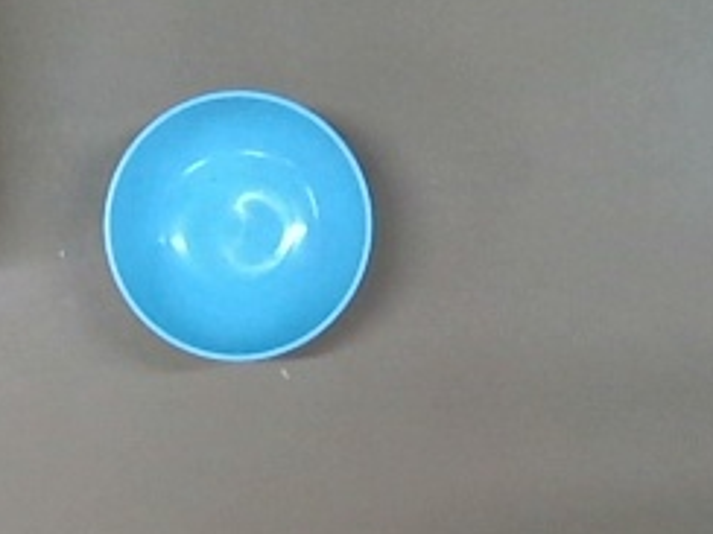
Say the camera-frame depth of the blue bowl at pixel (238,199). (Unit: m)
Roughly 0.604 m from the viewpoint.
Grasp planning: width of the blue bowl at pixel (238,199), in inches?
Roughly 5.4 in.
